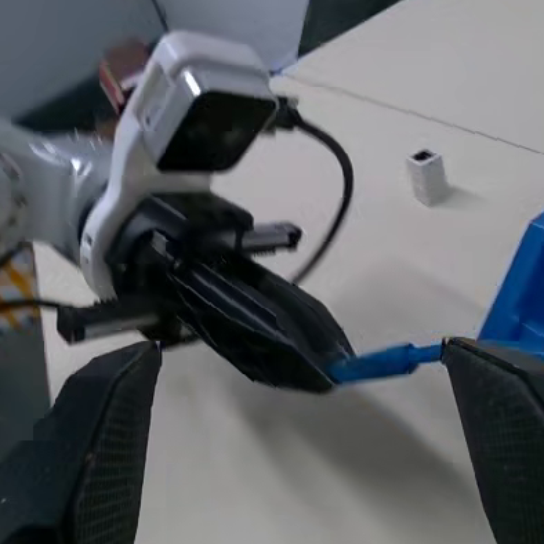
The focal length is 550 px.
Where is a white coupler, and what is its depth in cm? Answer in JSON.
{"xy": [427, 177], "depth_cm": 37.4}
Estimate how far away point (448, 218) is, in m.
0.362
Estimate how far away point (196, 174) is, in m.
0.217
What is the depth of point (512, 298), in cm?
21.1
